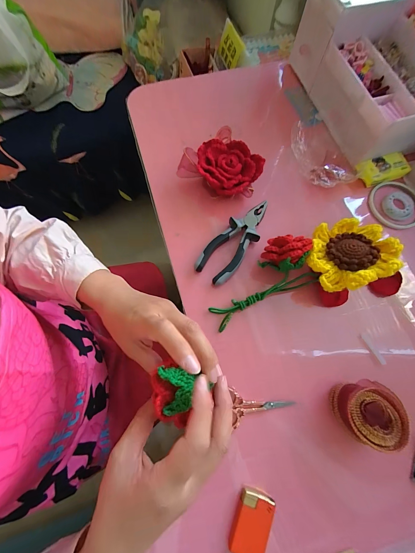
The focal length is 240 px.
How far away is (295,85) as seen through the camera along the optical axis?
18.35 inches

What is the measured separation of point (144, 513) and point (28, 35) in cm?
105.7

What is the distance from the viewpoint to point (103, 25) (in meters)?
0.836

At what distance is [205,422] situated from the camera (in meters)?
0.176

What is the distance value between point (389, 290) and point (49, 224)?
485 millimetres

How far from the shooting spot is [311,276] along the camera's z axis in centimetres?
33.3

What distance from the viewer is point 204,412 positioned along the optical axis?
0.588 ft

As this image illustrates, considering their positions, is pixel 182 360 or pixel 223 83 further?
pixel 223 83

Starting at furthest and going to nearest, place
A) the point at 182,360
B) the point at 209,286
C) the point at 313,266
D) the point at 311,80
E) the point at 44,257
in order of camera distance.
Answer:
the point at 311,80, the point at 209,286, the point at 313,266, the point at 44,257, the point at 182,360

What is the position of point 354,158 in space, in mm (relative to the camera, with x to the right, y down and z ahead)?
(245, -195, 395)

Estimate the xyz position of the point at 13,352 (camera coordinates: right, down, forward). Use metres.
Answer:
(-0.160, 0.063, 0.196)

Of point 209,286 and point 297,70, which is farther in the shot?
point 297,70

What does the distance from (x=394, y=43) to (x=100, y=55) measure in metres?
0.948

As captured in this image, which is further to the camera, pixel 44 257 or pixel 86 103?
pixel 86 103

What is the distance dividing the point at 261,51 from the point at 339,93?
32.1 cm

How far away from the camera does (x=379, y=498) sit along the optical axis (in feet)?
0.935

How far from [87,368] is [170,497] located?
0.862 feet

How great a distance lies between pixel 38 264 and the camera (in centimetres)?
27.7

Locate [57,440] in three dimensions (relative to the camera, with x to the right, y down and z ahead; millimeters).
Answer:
(-191, 208, 303)

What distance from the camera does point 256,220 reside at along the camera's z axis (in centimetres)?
36.2

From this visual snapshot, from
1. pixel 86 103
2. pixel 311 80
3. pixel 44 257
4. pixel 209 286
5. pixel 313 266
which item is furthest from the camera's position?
pixel 86 103

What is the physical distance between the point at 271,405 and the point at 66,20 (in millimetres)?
1341

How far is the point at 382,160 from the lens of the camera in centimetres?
40.1
